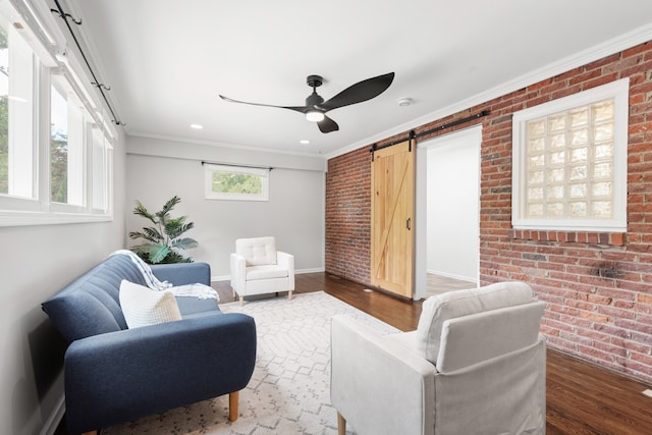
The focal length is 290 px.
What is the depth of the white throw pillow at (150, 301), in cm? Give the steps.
Edges: (120, 304), (178, 304)
True size ~ 30.9 cm
Size in pixels = 178 - 120 = 58 px
Distance from the camera = focal length * true size / size in pixels = 290 * 30.9 / 58 = 154.5 cm
